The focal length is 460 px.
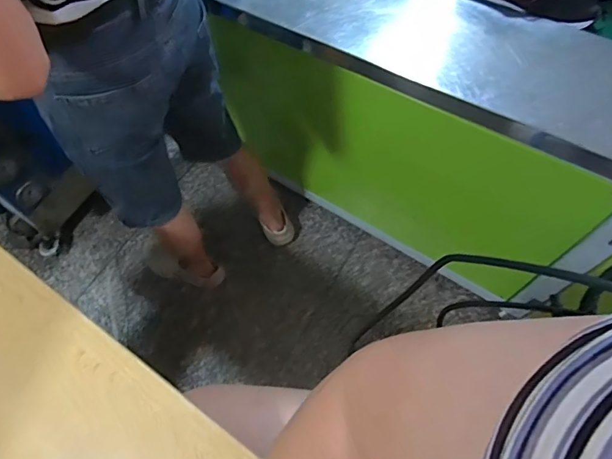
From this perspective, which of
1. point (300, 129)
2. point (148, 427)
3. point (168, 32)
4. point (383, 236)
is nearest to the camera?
point (148, 427)

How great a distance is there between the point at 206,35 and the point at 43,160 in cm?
72.6

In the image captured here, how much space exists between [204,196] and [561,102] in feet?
3.577

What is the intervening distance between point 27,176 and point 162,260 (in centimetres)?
45.6

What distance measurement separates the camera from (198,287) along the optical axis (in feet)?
4.503

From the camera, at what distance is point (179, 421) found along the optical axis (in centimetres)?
49.8

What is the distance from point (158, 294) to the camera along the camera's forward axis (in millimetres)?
1408

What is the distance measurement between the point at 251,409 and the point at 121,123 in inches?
17.24

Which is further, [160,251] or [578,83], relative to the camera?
[160,251]

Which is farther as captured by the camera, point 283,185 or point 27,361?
point 283,185

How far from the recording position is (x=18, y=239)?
1.407 meters

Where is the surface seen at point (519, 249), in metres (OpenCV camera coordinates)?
(0.474, 0.040, 1.081)

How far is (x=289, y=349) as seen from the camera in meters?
1.313

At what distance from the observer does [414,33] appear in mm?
905

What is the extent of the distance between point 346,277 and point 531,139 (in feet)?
2.370

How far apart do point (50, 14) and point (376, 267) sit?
109.2cm

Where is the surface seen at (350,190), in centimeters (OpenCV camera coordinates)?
(12.0, -11.1, 128.0)

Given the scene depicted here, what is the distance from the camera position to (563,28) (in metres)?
0.802

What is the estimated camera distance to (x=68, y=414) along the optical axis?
513mm

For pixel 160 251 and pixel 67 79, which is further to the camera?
pixel 160 251

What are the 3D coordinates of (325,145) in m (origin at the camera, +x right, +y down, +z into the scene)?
(0.047, -0.215, 1.153)

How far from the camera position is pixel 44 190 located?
1240mm

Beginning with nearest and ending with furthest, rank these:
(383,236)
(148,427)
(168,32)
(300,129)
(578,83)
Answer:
1. (148,427)
2. (168,32)
3. (578,83)
4. (300,129)
5. (383,236)
